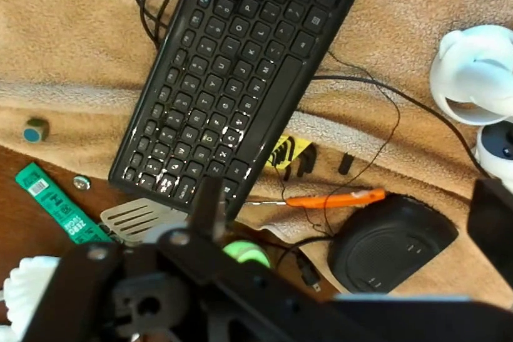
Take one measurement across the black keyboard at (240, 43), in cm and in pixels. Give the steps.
Real span ≈ 13.6 cm
Edges: (177, 8), (309, 81)
Span in the image = √((309 − 177)² + (81 − 8)²) = 151 px
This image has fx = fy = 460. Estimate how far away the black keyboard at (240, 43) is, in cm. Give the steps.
Distance from the camera = focal length × real span / span in the image = 460 × 13.6 / 151 = 41.4 cm
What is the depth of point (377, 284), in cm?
51.3
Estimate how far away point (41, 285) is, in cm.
54.1
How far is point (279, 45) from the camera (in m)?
0.41
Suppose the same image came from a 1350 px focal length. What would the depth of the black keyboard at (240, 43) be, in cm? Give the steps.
Distance from the camera = focal length × real span / span in the image = 1350 × 13.6 / 151 = 121.6 cm
